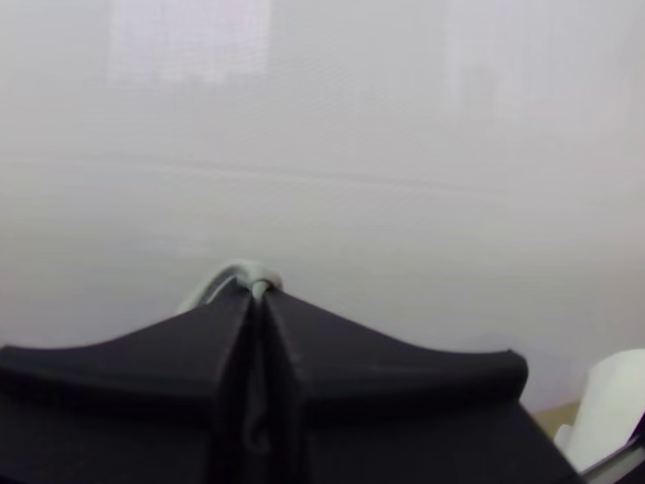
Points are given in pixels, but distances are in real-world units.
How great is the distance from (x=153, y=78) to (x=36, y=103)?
143 mm

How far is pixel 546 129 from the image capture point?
1.191 feet

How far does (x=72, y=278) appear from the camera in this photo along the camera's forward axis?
370mm

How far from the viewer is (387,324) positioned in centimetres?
42.5

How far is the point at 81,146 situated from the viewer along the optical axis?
1.048ft

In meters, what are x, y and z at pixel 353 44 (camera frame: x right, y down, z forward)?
(0.034, -0.179, 0.315)

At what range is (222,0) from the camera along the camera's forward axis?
0.937 feet

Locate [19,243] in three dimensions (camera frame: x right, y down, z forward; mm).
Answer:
(-359, 12, 349)

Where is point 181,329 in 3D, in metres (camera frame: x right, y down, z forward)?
(-0.024, 0.016, 0.062)

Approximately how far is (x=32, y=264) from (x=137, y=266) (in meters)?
0.149

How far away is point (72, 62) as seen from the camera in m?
0.286

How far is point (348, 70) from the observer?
1.060 feet

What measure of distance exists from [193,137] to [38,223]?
0.218 m

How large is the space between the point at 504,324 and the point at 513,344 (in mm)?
45

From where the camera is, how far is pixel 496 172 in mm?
375

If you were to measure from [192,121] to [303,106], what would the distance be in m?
0.106

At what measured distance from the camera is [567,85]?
1.136ft

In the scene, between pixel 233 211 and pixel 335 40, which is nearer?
pixel 335 40

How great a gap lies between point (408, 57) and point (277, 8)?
0.132 meters

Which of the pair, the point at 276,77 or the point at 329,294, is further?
the point at 329,294

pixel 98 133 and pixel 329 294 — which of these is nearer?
pixel 98 133
